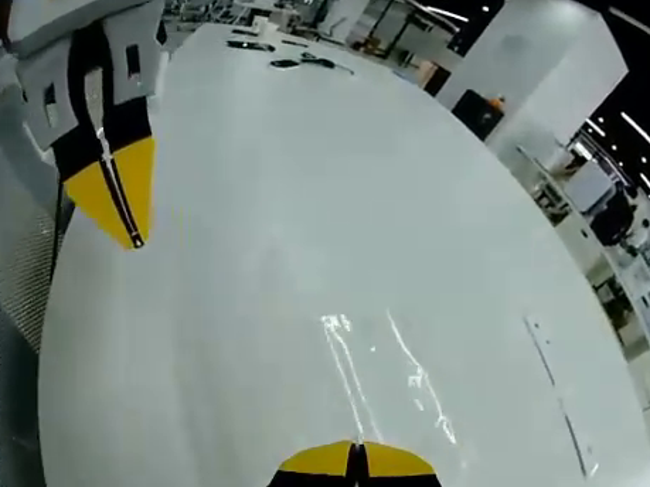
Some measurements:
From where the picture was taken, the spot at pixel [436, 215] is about 464 millimetres away.
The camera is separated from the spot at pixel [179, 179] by 302 millimetres.
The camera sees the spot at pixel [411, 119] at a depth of 829 millimetres.
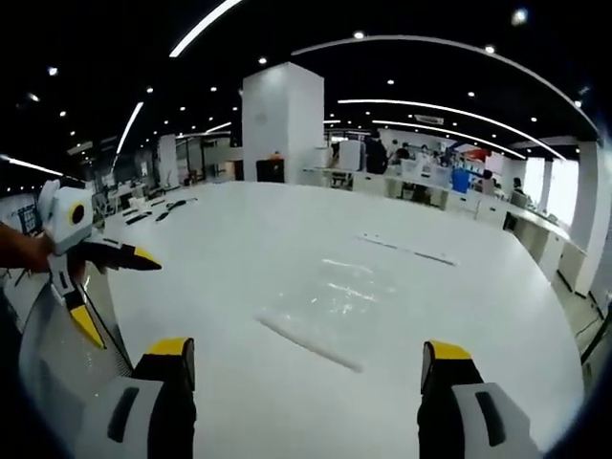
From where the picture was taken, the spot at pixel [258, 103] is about 2415 millimetres away.
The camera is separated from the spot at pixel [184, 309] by 290 millimetres.
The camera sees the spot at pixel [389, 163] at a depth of 2238 millimetres.
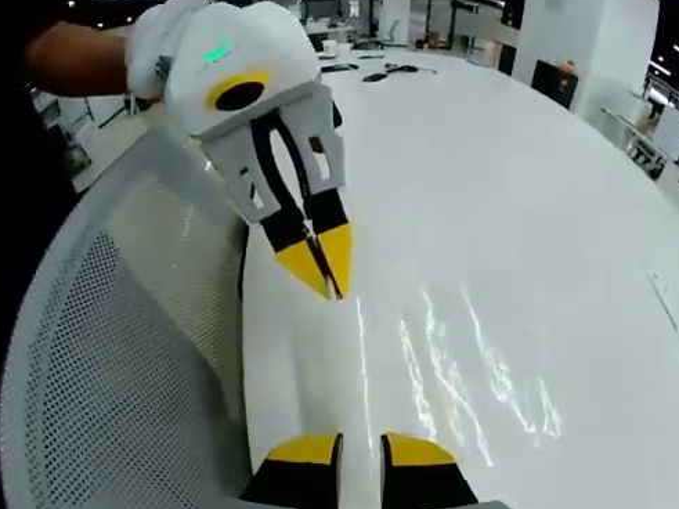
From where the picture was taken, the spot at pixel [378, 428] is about 184 millimetres away.
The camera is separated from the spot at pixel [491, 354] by 218 millimetres.
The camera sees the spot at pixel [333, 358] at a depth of 224 millimetres.
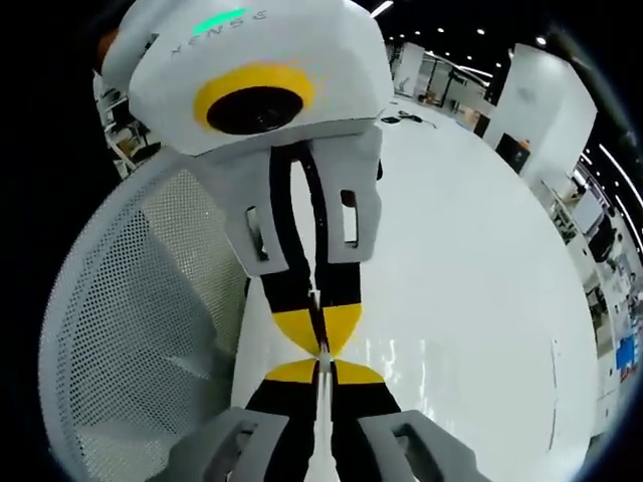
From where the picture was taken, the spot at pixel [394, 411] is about 59 millimetres away.
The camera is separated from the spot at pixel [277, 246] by 102 millimetres.
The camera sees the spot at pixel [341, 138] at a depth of 77 millimetres.
